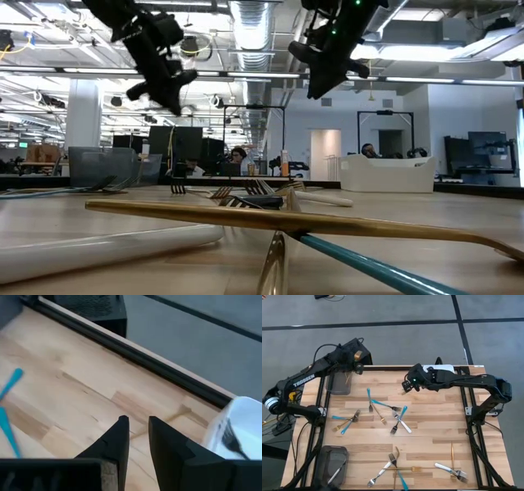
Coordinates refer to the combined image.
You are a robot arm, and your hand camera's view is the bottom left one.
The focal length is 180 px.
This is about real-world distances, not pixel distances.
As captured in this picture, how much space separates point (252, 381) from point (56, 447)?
1.500m

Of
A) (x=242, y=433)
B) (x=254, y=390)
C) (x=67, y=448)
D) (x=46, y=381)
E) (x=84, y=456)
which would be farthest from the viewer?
(x=254, y=390)

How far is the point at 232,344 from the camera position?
4.984 feet

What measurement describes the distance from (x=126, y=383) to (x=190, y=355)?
1.227 metres

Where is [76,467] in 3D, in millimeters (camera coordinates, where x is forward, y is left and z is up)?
(34, 11, -15)

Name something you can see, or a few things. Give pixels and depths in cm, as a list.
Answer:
- fork [229,438]: 29.9 cm

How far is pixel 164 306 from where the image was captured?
168.3 centimetres

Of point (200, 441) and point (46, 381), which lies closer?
point (200, 441)

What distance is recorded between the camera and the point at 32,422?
11.93 inches

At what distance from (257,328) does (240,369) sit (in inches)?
20.43

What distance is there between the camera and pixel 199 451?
0.065m

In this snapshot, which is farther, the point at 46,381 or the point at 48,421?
the point at 46,381

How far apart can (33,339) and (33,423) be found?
19.4 cm

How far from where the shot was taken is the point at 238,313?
66.74 inches

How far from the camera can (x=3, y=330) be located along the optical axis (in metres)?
0.389

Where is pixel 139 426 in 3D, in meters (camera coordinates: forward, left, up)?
(0.313, -0.014, -0.058)

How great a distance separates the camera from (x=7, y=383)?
0.332 metres

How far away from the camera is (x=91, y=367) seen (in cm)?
35.9
